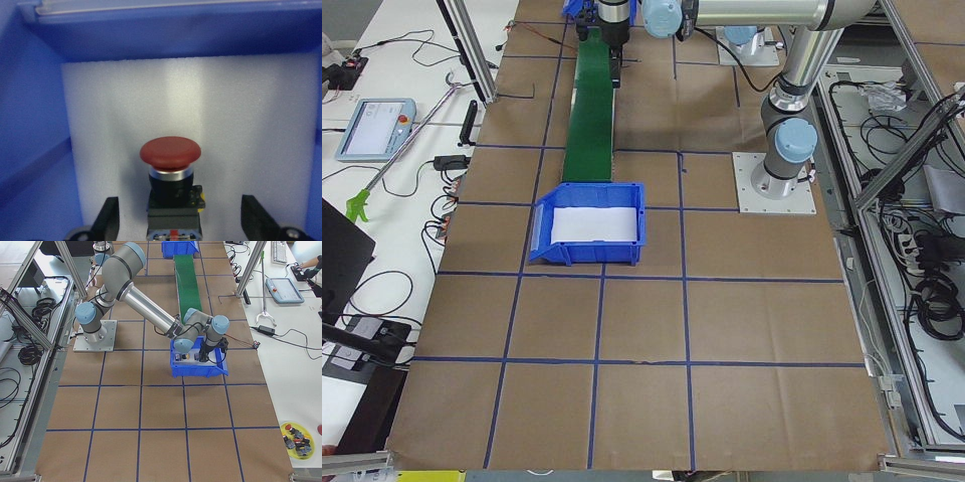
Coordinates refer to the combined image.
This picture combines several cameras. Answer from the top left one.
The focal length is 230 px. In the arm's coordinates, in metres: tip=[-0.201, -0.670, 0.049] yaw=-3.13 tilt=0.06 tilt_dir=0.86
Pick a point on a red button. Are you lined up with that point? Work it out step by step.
Red button: at (170, 153)
Going straight down, the gripper lands at: (179, 204)
Gap right in the picture ~ -0.006 m
Gap up in the picture ~ 0.039 m
Picture right, in the arm's axes = (cos(yaw), sin(yaw)) = (cos(-3.13), sin(-3.13)) = (-1.000, -0.012)
Picture up, in the arm's axes = (-sin(yaw), cos(yaw)) = (0.012, -1.000)
Move = gap right * picture right + gap up * picture up = -0.006 * (-1.000, -0.012) + 0.039 * (0.012, -1.000) = (0.006, -0.039) m
Goal = tip + move = (-0.201, -0.670) + (0.006, -0.039) = (-0.195, -0.709) m
Distance to move = sqrt(0.006**2 + (-0.039)**2) = 0.039 m
Lined up (within 0.02 m)? 0.039 >= 0.02, so no
